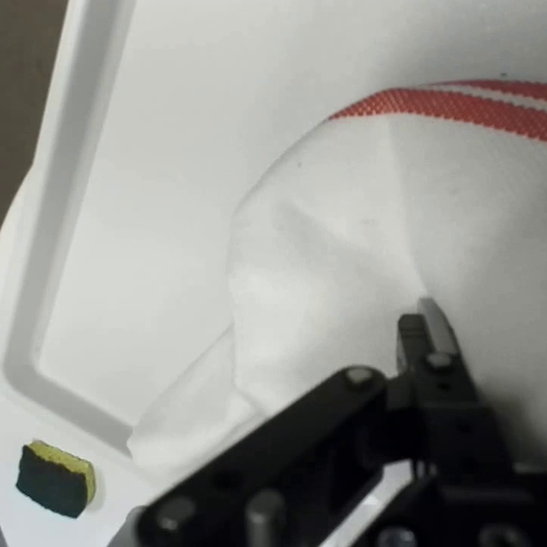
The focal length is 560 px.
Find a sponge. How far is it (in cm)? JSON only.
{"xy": [56, 479], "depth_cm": 47.4}
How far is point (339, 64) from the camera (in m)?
0.319
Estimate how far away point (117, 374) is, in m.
0.431
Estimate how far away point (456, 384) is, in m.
0.119
